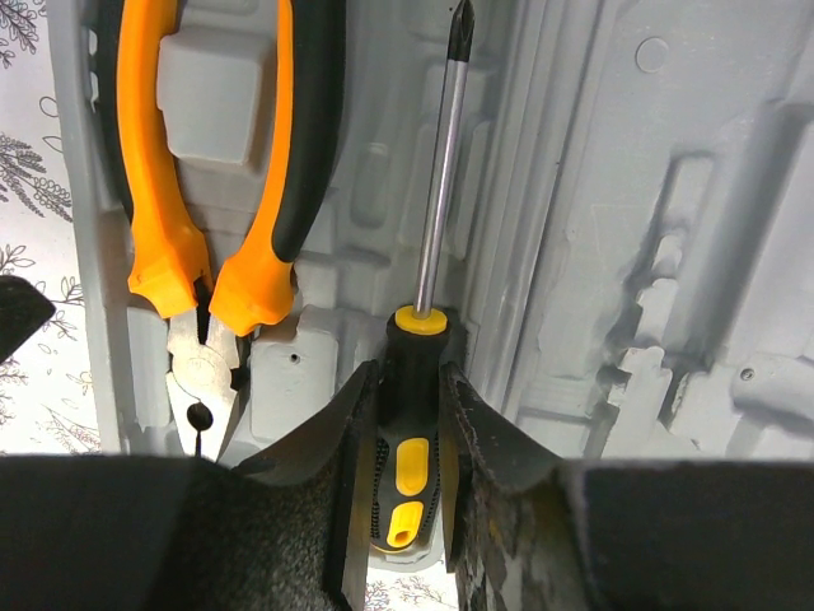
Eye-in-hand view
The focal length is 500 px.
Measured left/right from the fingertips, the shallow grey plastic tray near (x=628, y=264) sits 6 centimetres to the right.
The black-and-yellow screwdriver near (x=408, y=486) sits 3 centimetres from the gripper's fingertips.
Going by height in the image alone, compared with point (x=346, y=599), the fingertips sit higher.
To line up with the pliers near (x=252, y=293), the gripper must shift left.
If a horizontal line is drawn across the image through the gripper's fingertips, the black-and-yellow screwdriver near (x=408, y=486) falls below it.
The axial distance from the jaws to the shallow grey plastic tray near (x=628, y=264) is 2 centimetres.
